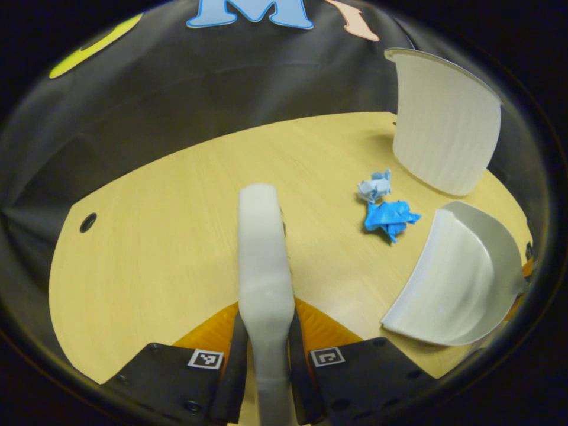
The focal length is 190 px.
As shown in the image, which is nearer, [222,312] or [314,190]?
[222,312]

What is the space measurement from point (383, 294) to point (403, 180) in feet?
0.659

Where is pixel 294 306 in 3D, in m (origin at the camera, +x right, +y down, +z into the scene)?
(0.010, 0.077, 0.121)

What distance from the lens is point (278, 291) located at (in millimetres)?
111

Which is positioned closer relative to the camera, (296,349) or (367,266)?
(296,349)

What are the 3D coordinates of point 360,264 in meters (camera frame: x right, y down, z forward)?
(0.077, 0.057, 0.169)

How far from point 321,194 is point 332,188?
0.067ft

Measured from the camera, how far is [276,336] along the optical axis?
0.093 metres

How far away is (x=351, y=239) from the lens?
0.189 metres

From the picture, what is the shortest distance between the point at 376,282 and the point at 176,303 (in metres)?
0.201

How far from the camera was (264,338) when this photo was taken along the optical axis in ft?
0.300

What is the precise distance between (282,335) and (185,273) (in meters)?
0.132

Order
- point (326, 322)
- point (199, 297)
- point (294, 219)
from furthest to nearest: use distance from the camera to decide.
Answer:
point (294, 219), point (199, 297), point (326, 322)

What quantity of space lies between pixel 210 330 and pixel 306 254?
121 mm

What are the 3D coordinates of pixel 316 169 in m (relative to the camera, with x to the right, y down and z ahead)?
(0.049, -0.073, 0.269)

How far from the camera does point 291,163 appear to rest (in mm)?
282

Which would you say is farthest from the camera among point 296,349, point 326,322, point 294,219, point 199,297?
point 294,219

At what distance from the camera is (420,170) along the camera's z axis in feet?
0.804

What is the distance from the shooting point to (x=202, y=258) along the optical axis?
0.183 meters

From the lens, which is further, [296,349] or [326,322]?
[326,322]

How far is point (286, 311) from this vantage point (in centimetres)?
10.4

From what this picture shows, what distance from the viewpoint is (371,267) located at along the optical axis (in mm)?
167

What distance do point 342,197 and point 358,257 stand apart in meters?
0.089
